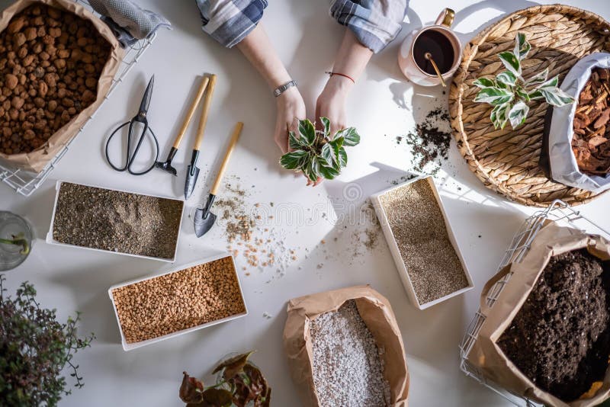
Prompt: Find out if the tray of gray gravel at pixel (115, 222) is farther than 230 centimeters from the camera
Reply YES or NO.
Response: NO

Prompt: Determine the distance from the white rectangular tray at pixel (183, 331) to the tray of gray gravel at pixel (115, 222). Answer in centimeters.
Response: 22.0

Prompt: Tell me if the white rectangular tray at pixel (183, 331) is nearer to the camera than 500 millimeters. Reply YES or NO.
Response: NO

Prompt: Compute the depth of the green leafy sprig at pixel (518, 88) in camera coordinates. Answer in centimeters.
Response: 98.8

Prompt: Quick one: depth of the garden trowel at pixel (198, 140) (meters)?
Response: 1.007

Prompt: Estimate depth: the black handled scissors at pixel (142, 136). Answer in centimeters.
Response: 99.9

